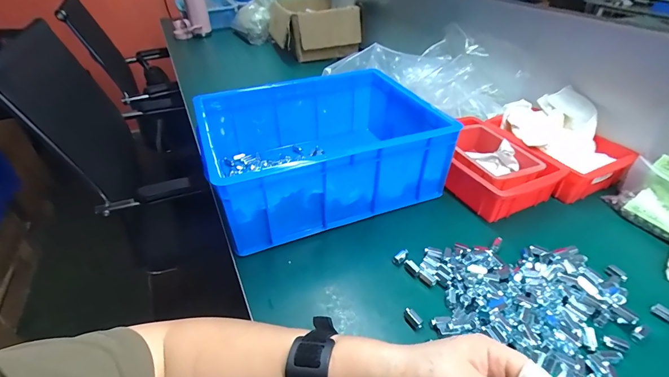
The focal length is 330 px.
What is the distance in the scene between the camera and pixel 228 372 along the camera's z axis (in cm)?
27.3

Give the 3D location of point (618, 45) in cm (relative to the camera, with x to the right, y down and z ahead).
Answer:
(45.4, -22.9, 53.3)

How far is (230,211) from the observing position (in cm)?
39.4

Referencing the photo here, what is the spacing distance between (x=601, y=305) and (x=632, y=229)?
0.183 meters

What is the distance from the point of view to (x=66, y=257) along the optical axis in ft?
4.988

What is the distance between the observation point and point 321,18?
3.255 feet

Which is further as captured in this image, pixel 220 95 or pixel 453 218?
pixel 220 95

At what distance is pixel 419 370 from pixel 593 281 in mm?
284

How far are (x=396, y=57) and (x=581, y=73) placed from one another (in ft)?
1.078

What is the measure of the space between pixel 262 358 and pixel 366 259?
0.195 meters

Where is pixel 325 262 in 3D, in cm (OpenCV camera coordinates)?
(-1.2, 9.7, 43.8)

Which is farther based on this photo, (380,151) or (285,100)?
(285,100)

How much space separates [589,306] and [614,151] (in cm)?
28.5

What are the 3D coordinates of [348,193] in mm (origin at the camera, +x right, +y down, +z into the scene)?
(19, 7, 454)

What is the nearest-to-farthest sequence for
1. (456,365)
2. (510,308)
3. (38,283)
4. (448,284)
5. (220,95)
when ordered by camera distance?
(456,365) < (510,308) < (448,284) < (220,95) < (38,283)

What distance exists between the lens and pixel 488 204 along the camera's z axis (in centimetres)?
47.4

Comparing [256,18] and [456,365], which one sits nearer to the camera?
[456,365]

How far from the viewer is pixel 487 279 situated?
386 millimetres

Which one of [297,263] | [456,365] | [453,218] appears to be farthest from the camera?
[453,218]

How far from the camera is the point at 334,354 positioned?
10.35 inches

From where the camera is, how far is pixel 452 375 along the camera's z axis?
0.222 metres

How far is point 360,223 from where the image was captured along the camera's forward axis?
1.576 feet

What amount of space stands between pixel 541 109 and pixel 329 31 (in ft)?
2.187
